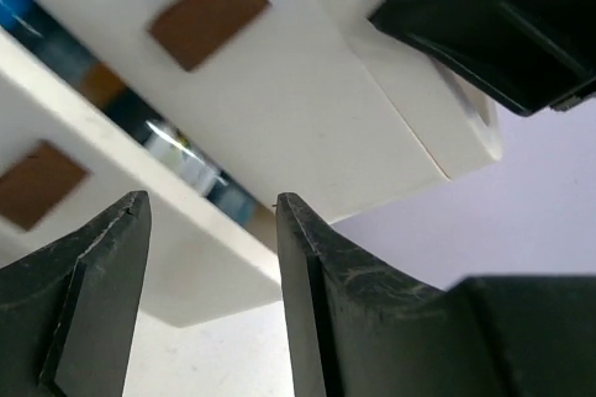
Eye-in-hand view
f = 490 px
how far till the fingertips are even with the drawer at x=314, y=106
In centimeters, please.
4.8
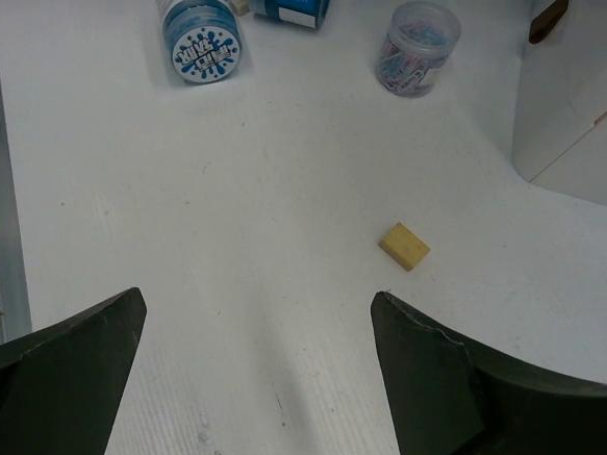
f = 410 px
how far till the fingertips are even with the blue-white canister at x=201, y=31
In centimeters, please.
26.3
